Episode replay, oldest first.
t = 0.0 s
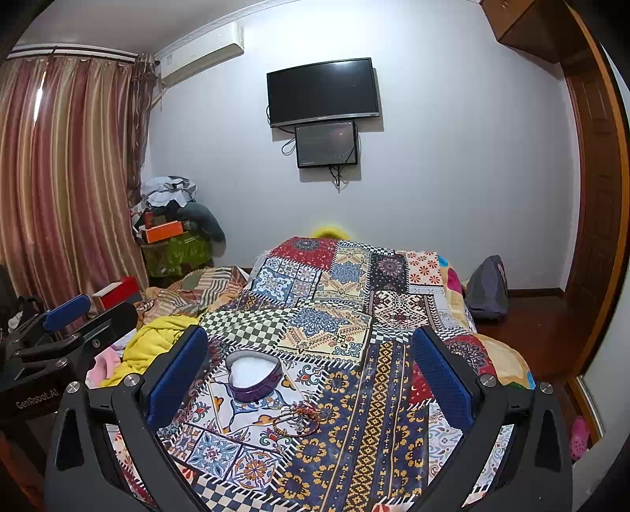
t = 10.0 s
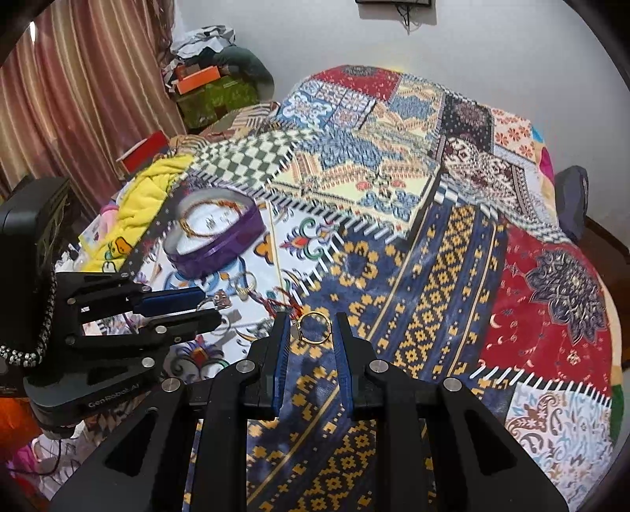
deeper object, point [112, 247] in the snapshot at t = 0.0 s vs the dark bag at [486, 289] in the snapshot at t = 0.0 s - point [112, 247] in the snapshot at t = 0.0 s
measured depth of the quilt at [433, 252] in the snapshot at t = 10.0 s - 0.188m
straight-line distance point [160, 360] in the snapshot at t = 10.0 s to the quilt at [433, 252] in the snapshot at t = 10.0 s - 0.215m
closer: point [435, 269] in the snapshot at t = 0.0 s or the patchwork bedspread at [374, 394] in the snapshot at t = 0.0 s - the patchwork bedspread at [374, 394] in the snapshot at t = 0.0 s
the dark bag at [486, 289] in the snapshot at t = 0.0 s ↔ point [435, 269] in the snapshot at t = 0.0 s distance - 0.817m
